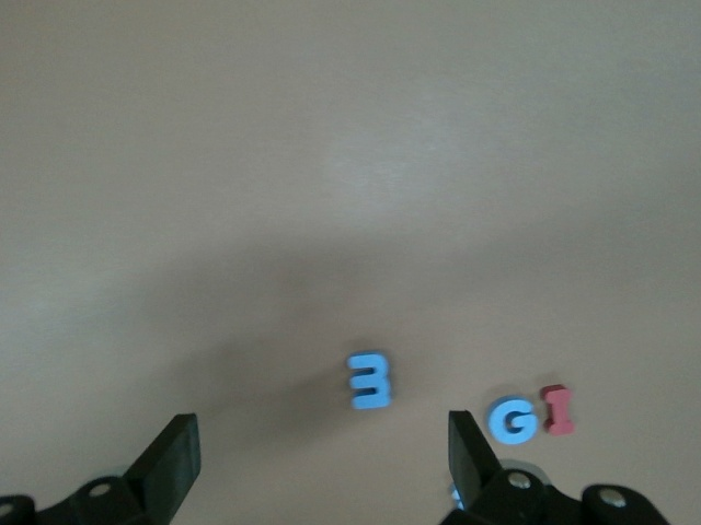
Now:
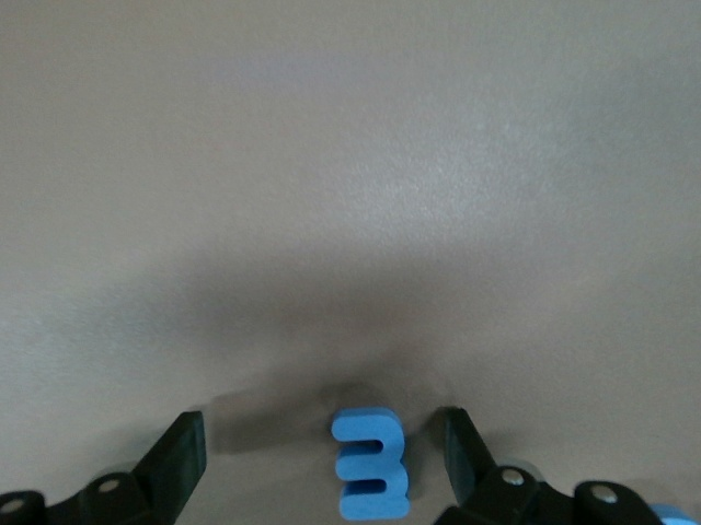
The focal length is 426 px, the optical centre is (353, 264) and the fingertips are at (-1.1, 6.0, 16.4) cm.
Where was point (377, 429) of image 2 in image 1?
[370, 362]
